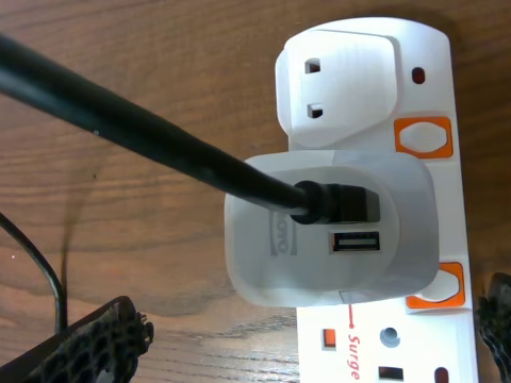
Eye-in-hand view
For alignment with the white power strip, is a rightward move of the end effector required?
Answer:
yes
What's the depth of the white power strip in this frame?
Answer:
128 mm
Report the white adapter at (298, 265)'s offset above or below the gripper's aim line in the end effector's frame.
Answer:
8 mm up
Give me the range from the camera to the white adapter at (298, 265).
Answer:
103 mm
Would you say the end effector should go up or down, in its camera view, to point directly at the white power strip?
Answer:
down
